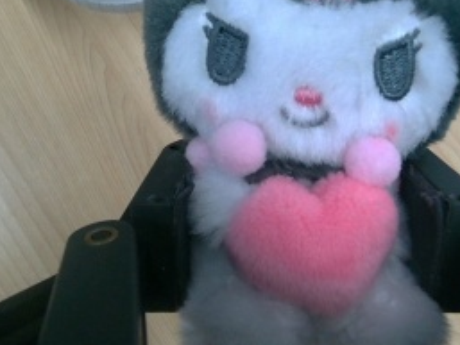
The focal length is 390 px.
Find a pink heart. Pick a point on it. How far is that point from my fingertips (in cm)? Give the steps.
Where the fingertips would meet: pixel (287, 172), depth ≈ 11.2 cm
Pink heart: pixel (308, 236), depth ≈ 7.1 cm
Forward = object depth − fingertip depth = 7.1 − 11.2 = -4.1 cm
Right of the fingertips ≈ 0.1 cm
Down from the fingertips ≈ 0.9 cm
Straight-line distance = √(forward² + right² + down²) = √((-4.1)² + 0.1² + 0.9²) = 4.2 cm
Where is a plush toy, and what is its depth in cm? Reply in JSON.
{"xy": [312, 22], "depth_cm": 7.1}
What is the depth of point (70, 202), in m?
0.311
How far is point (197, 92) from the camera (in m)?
0.075
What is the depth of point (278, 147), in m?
0.075
